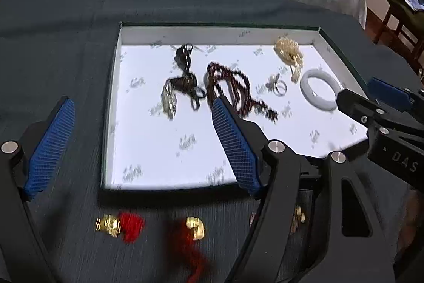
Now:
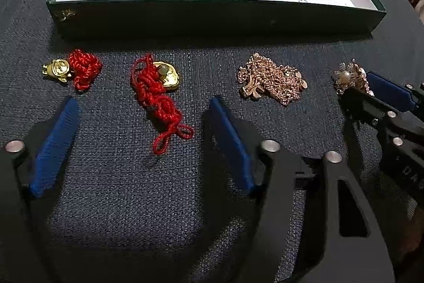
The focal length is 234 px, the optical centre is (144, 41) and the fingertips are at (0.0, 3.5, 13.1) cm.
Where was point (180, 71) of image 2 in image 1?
[206, 223]
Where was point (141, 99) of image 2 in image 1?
[176, 250]
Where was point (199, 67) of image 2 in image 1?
[222, 217]
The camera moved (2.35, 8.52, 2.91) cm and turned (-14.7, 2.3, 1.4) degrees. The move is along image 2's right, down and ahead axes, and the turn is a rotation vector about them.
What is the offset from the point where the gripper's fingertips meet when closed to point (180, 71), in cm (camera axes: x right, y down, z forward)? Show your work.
Match in image 1: (206, 223)
Lens distortion: too large to triangulate
Depth: about 14.3 cm
Right of the camera = (x - centre x) * depth / focal length = (180 - 144) * 14.3 / 234 = 2.2 cm
Down from the camera = (y - centre y) * depth / focal length = (71 - 41) * 14.3 / 234 = 1.8 cm
From the fingertips = (right, down, depth) - fingertips = (2.2, 1.8, 14.3) - (0.0, 3.5, 13.1) = (2.2, -1.7, 1.2) cm
Between the fingers? no
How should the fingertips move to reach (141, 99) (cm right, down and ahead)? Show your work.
Match in image 1: (176, 250)
Lens distortion: too large to triangulate
Depth: about 12.7 cm
Right of the camera = (x - centre x) * depth / focal length = (141 - 144) * 12.7 / 234 = -0.2 cm
Down from the camera = (y - centre y) * depth / focal length = (99 - 41) * 12.7 / 234 = 3.1 cm
From the fingertips = (right, down, depth) - fingertips = (-0.2, 3.1, 12.7) - (0.0, 3.5, 13.1) = (-0.2, -0.4, -0.4) cm
Between the fingers? yes
